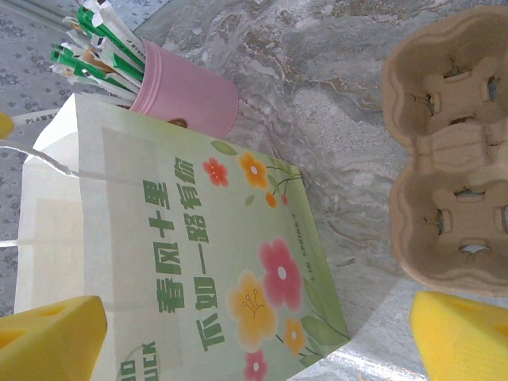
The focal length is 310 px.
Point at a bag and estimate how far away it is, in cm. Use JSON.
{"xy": [184, 226], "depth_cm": 21.6}
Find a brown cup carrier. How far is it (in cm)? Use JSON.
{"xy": [445, 77], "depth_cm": 28.3}
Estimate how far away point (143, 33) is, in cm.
74.5
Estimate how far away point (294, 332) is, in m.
0.26
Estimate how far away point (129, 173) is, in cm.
20.1
